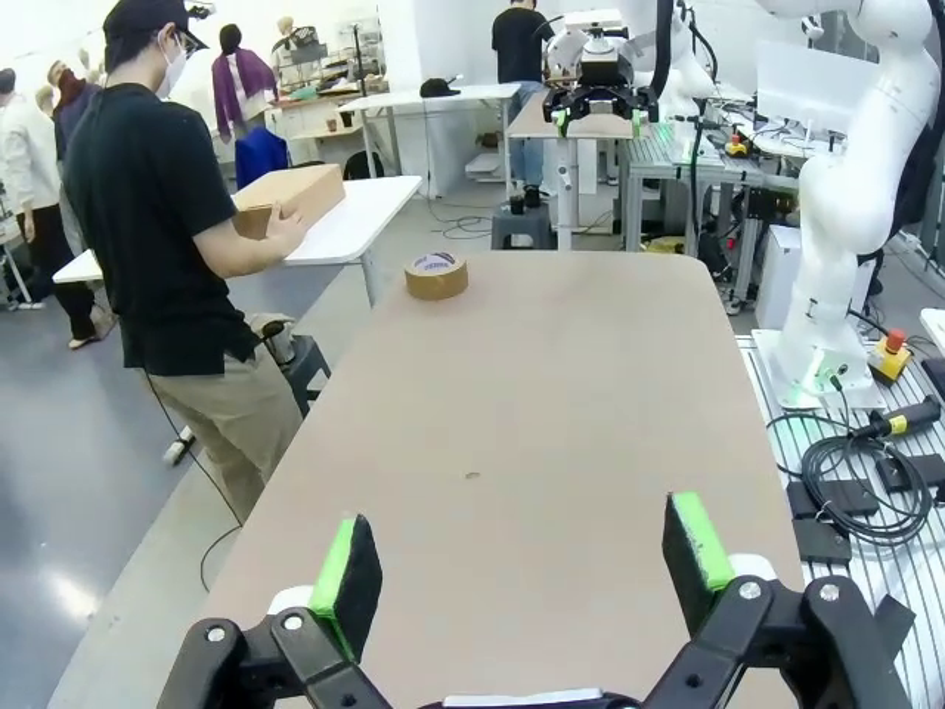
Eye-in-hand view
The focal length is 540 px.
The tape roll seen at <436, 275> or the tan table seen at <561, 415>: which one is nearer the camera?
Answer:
tan table
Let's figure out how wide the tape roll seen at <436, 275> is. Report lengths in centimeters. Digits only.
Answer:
10.9
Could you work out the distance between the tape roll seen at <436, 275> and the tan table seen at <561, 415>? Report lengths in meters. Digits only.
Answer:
0.369
